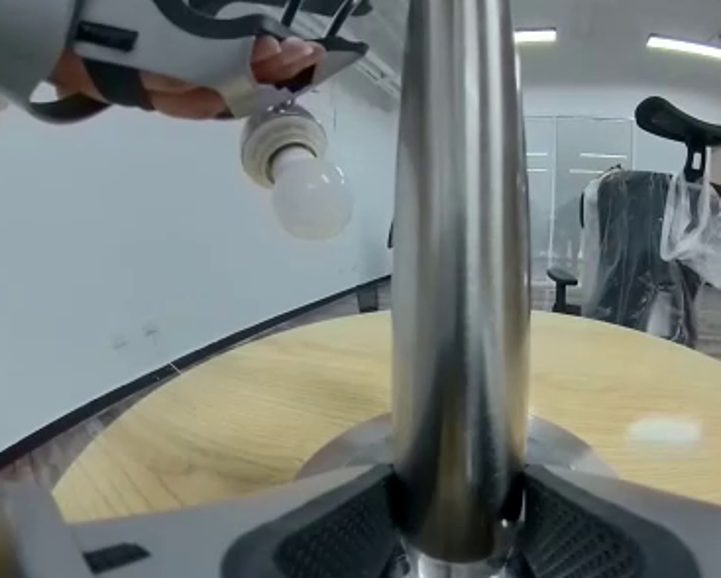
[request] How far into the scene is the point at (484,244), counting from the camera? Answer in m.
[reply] 0.06
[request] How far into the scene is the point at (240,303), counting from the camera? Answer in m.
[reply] 2.65
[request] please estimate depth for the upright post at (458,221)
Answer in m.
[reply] 0.06
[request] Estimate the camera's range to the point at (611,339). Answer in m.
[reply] 0.26
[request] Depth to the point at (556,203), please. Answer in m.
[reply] 3.28
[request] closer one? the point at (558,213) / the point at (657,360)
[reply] point at (657,360)
